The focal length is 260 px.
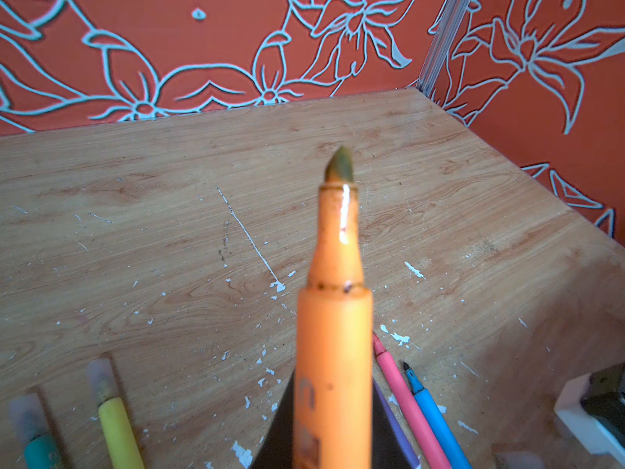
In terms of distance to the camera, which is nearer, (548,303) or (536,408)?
(536,408)

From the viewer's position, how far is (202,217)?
350 millimetres

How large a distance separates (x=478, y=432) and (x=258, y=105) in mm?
600

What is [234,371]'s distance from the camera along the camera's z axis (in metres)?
0.251

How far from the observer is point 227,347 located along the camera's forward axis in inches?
10.33

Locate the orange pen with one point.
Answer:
[335,317]

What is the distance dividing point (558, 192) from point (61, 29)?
2.976 feet

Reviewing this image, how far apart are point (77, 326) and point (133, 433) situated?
11.0cm

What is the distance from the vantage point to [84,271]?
0.291 m

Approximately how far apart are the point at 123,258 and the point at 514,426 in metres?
0.431

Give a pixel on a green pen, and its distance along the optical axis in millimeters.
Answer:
[40, 450], 202 millimeters

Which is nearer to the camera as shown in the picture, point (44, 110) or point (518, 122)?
point (44, 110)

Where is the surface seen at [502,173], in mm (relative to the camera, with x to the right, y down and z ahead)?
(374, -112, 495)

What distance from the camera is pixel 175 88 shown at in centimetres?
47.4

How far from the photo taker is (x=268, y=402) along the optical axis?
240 millimetres

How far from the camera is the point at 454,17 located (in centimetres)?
60.8

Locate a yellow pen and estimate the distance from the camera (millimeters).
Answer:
(117,434), 209 millimeters

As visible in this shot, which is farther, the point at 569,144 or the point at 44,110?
the point at 569,144

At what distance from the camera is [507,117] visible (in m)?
0.582

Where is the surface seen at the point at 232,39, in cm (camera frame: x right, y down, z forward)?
(-14.1, -32.2, 46.0)
